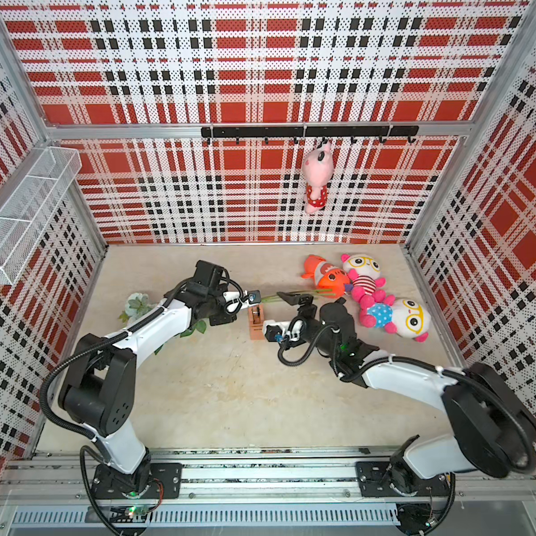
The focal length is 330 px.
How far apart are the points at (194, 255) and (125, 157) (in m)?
0.404
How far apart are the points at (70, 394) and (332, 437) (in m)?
0.629
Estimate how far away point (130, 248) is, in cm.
127.6
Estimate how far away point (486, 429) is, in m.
0.435
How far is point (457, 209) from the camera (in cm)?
102.6
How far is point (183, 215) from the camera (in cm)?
118.9
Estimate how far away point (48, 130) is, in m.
0.890
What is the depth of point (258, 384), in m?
0.900
